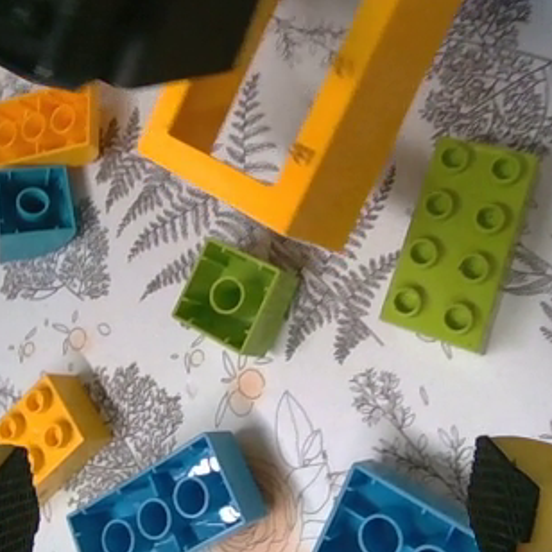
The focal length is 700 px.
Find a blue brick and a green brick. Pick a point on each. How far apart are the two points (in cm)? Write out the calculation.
Blue brick: pixel (199, 493), depth ≈ 23.6 cm
Green brick: pixel (472, 207), depth ≈ 21.8 cm
Difference in the image plane ≈ 13.0 cm
Depth difference = 23.6 − 21.8 = 1.8 cm
Total distance = √(difference in the image plane² + depth difference²) = √(13.0² + 1.8²) = 13.1 cm
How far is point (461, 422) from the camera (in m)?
0.22
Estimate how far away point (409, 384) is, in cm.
23.2
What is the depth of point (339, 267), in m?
0.25
